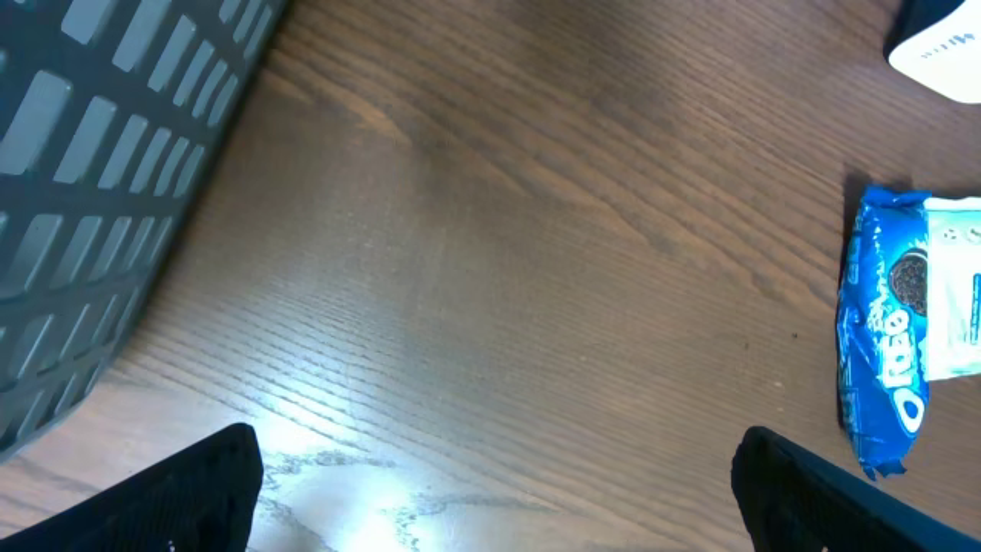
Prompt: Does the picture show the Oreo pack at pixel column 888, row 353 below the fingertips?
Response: no

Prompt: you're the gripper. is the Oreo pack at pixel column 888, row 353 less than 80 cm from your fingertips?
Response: yes

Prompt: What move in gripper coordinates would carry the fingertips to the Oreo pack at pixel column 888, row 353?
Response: 27.0 cm to the right; 12.3 cm down; 21.0 cm forward

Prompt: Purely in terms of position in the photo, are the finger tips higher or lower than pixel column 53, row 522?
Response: higher

